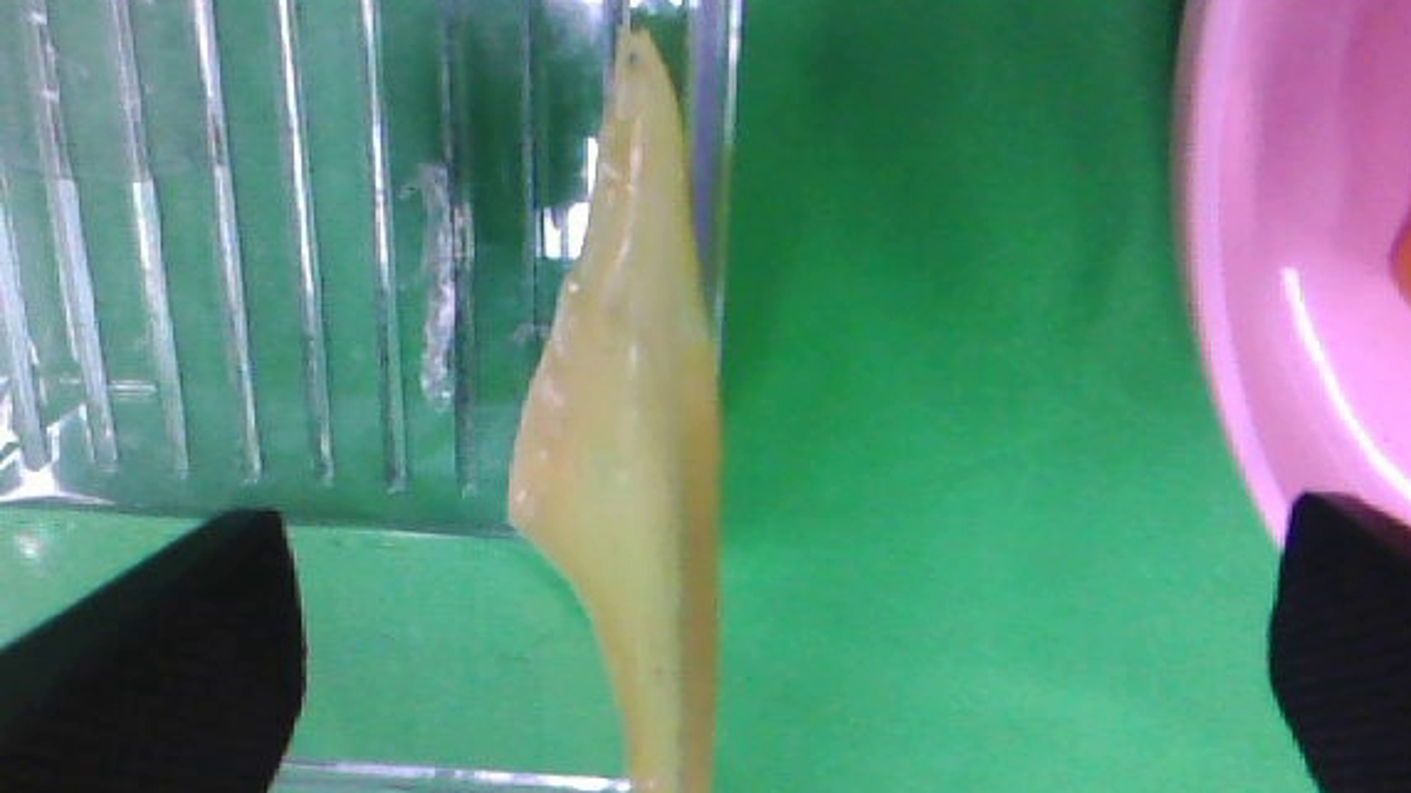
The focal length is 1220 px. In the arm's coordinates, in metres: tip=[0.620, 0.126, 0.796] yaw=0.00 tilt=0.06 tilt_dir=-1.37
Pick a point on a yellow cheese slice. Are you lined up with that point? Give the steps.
Yellow cheese slice: at (638, 468)
Where the gripper would land: (774, 306)
Gap right in the picture ≈ -0.017 m
Gap up in the picture ≈ -0.007 m
Picture right, in the arm's axes = (cos(yaw), sin(yaw)) = (cos(0.00), sin(0.00)) = (1.000, 0.000)
Picture up, in the arm's axes = (-sin(yaw), cos(yaw)) = (0.000, 1.000)
Move = gap right * picture right + gap up * picture up = -0.017 * (1.000, 0.000) + (-0.007) * (0.000, 1.000) = (-0.017, -0.007) m
Target = tip + move = (0.620, 0.126) + (-0.017, -0.007) = (0.603, 0.119) m
Length of the move = sqrt((-0.017)^2 + (-0.007)^2) = 0.018 m
Lined up (within 0.02 m)? 0.018 < 0.02, so yes
